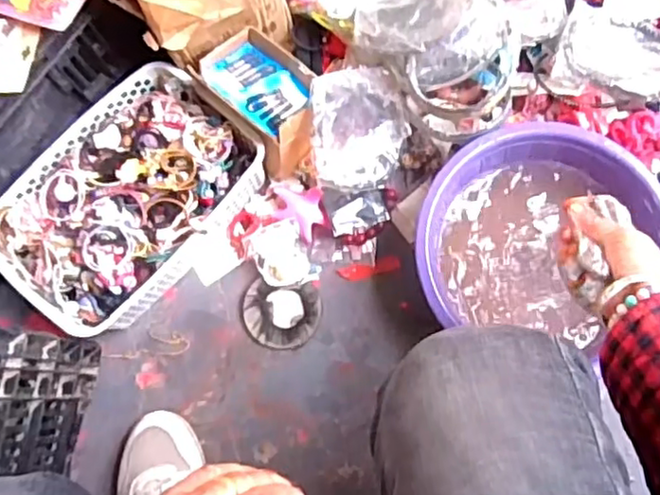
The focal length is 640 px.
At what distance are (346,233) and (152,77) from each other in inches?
11.83

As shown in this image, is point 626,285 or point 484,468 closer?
point 484,468

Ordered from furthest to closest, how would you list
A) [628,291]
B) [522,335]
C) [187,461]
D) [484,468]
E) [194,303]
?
[194,303] → [187,461] → [628,291] → [522,335] → [484,468]

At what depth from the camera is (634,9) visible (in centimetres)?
82.0

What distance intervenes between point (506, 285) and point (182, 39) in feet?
1.478

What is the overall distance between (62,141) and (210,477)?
563 mm

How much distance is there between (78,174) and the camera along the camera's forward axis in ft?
2.494

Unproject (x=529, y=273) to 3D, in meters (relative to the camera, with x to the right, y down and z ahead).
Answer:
(0.240, 0.030, 0.745)

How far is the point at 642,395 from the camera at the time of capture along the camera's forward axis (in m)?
0.417

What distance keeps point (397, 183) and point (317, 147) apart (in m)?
0.137

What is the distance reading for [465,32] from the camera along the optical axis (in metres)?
0.736

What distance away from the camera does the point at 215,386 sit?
2.608 feet

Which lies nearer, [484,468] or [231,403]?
[484,468]

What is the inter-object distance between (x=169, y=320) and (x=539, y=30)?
58.6cm

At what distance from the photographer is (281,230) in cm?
80.0

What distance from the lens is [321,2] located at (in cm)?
80.1

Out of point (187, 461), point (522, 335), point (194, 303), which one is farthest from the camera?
point (194, 303)

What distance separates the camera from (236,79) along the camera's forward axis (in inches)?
29.94

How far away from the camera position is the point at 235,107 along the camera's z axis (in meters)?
0.723

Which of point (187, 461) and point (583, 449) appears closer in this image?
point (583, 449)

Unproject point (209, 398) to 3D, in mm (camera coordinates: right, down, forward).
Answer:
(-138, 179, 792)

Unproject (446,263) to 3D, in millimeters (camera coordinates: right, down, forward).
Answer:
(140, 19, 749)

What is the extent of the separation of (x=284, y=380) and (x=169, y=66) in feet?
1.314
